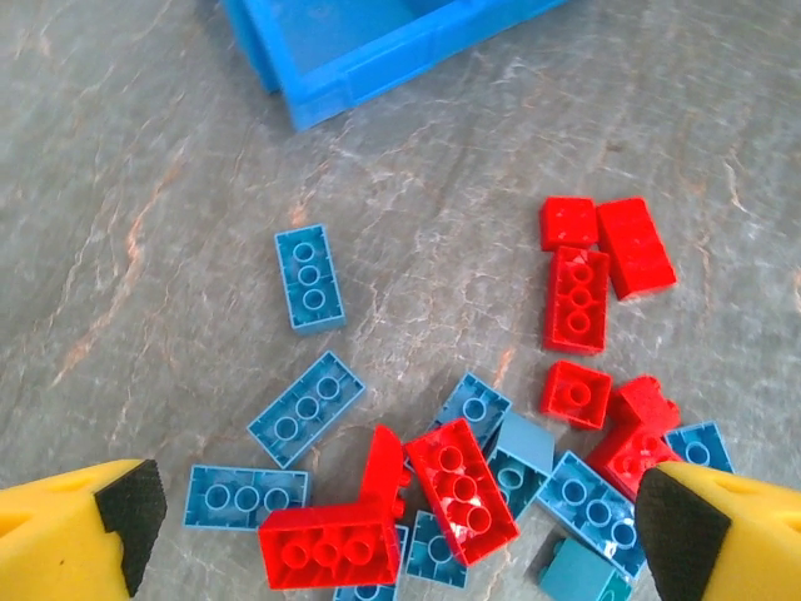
The teal-blue lego seen at (x=580, y=575), as compared with the blue brick seen at (x=304, y=412), is found further to the right in the image.
Moving the blue bin seen at (x=348, y=71) over to the teal-blue lego seen at (x=580, y=575) requires a horizontal shift in the frame to the right.
The way the teal-blue lego seen at (x=580, y=575) must go, vertically in the frame, to land at the blue bin seen at (x=348, y=71) is up.
